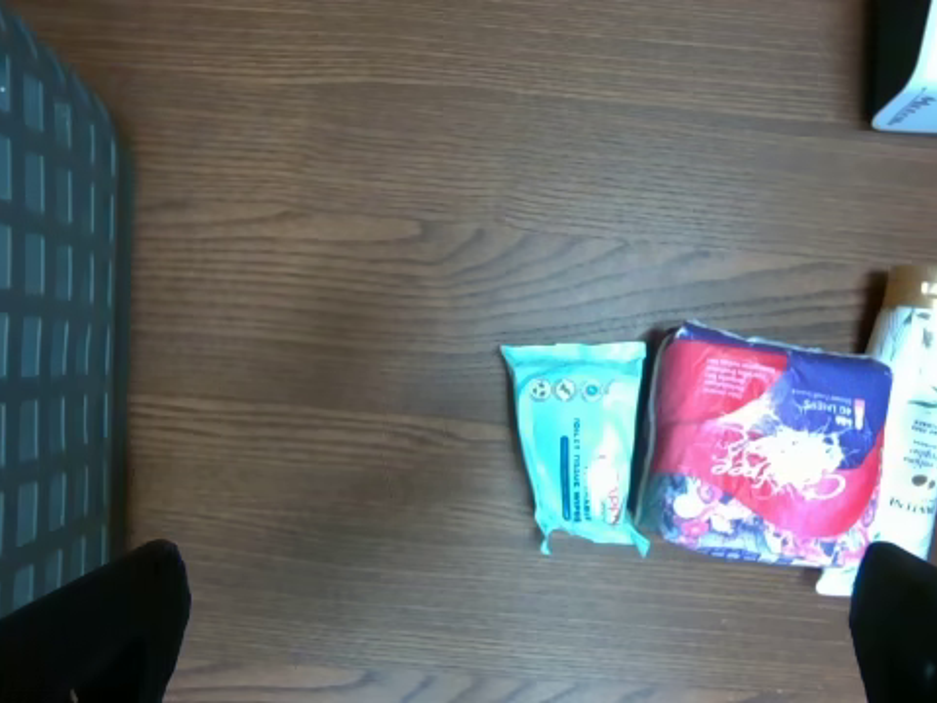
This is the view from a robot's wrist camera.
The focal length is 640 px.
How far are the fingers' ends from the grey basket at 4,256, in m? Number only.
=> 0.269
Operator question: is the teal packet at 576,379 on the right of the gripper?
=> Yes
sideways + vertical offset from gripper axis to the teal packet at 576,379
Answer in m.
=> 0.041 right; 0.109 down
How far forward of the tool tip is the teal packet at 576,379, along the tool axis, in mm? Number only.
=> 264
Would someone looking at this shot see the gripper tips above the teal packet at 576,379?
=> No
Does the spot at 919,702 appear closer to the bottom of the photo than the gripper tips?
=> Yes
